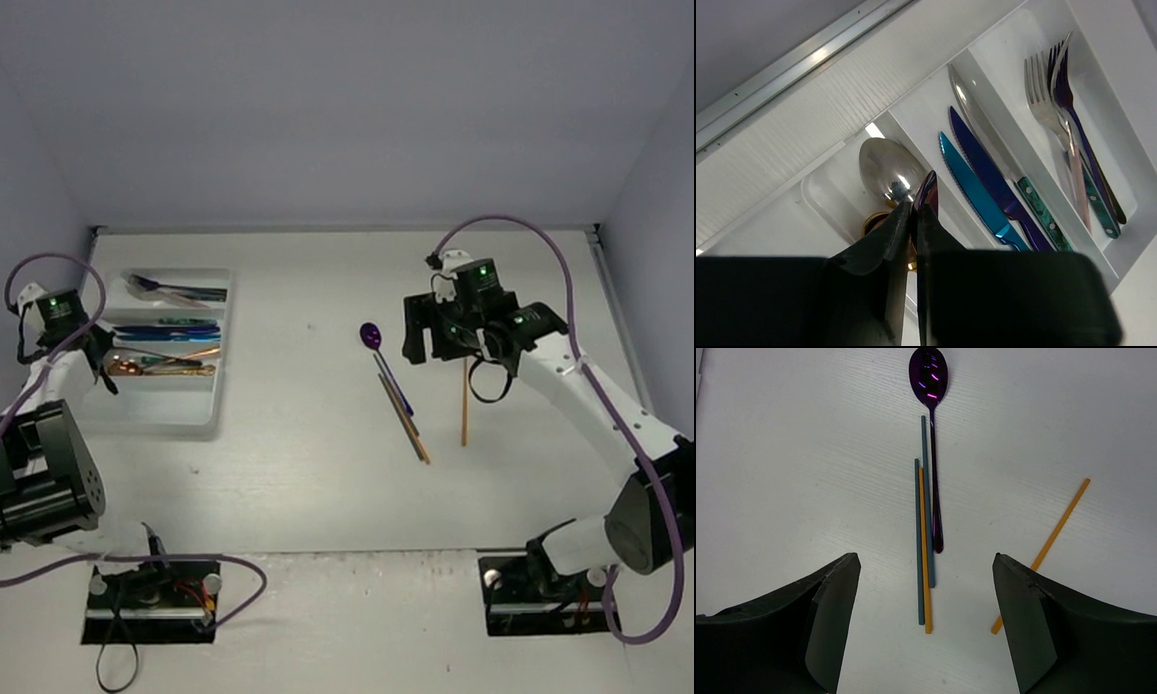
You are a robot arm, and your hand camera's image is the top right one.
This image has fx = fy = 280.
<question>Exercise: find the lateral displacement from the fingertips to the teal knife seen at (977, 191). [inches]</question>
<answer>Right: 2.0 inches.</answer>
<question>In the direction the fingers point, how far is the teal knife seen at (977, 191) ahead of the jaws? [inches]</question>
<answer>About 2.6 inches.</answer>
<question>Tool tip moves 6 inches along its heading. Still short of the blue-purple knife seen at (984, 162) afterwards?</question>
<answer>No.</answer>
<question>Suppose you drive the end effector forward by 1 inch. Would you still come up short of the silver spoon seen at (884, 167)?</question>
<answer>Yes.</answer>
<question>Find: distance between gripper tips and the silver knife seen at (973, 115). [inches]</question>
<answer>About 4.9 inches.</answer>
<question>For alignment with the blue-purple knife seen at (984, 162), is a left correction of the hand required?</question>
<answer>No.</answer>
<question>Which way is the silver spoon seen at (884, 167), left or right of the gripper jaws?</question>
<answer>Left.</answer>
